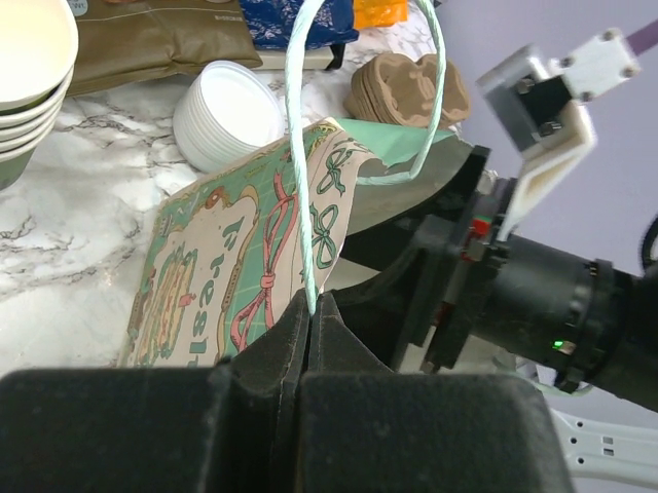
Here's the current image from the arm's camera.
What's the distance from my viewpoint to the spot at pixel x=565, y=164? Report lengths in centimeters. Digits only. 15.3
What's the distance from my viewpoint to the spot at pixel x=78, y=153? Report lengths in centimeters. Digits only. 34.2
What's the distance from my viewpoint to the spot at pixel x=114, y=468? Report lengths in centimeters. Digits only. 2.9
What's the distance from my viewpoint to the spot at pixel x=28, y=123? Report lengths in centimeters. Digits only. 20.0
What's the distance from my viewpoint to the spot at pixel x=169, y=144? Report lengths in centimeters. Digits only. 39.6
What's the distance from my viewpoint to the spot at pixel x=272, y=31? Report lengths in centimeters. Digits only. 44.4
